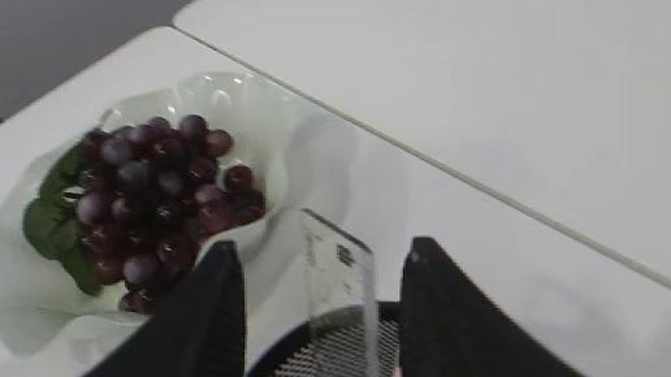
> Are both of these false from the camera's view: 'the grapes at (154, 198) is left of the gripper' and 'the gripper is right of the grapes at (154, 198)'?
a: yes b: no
b
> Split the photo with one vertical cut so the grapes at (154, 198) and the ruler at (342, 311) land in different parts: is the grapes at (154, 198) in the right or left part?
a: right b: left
b
